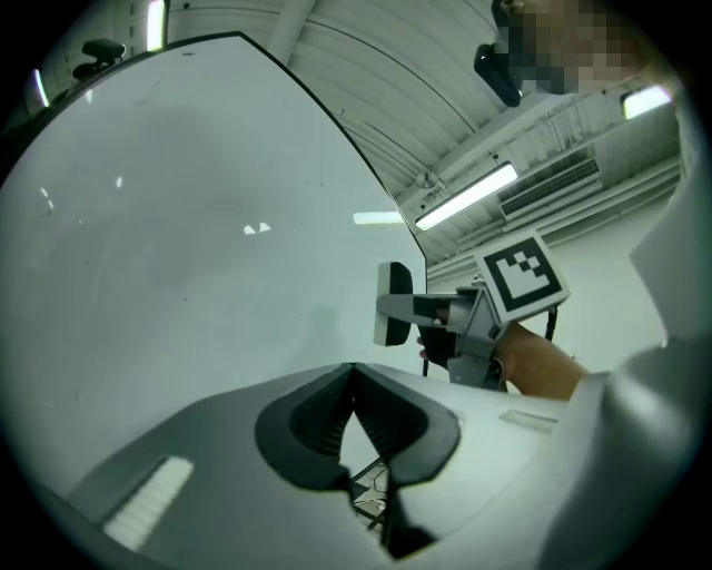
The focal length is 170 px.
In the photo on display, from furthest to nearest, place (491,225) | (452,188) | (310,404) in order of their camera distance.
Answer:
(491,225) > (452,188) > (310,404)

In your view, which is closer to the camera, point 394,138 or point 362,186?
point 362,186

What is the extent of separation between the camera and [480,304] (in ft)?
0.389

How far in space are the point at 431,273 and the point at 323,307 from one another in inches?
95.41

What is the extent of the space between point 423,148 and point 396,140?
0.799 ft

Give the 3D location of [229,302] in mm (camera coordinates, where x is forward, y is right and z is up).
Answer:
(159, -139, -20)

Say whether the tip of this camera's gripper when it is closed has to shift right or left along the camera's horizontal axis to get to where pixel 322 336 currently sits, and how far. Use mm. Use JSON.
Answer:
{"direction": "left", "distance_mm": 63}

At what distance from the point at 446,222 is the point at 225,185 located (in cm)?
220.9

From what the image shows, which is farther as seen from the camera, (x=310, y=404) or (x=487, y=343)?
(x=487, y=343)

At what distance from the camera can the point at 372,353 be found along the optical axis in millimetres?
369

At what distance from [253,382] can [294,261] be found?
169mm

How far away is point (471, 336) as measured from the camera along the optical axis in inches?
4.59

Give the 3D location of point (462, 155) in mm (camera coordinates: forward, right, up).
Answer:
(1040, 867, 1058)

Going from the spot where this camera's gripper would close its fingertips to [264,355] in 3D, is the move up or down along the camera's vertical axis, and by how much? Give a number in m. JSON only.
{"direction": "down", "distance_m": 0.035}

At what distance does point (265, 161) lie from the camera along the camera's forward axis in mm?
198

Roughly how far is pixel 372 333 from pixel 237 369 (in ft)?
0.920

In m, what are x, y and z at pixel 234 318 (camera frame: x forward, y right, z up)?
(0.161, -0.136, -0.039)

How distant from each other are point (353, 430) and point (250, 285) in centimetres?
33.6

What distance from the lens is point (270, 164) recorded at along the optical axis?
0.205 metres

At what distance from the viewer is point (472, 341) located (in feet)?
0.381

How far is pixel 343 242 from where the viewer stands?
32.7 centimetres

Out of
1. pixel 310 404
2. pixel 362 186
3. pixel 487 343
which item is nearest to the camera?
pixel 310 404

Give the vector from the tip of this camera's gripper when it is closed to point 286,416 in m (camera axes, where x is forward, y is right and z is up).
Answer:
(-0.064, -0.032, 0.008)

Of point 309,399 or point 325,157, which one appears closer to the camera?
point 309,399

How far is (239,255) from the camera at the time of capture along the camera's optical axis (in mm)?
172

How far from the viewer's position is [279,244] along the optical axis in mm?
217

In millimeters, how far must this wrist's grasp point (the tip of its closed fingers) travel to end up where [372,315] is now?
276
